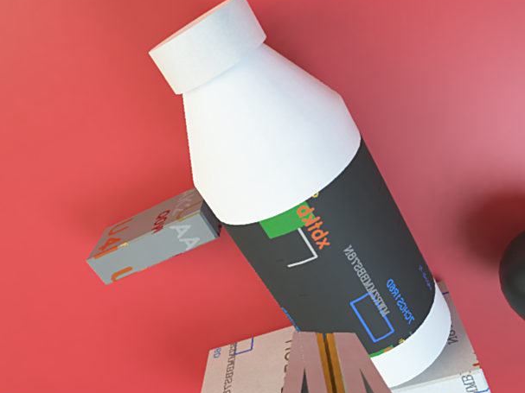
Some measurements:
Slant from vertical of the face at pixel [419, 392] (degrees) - 90 degrees
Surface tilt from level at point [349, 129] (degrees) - 74 degrees
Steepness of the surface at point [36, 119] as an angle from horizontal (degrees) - 0 degrees
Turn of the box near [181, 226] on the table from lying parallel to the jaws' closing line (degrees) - 31 degrees
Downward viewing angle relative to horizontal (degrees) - 61 degrees
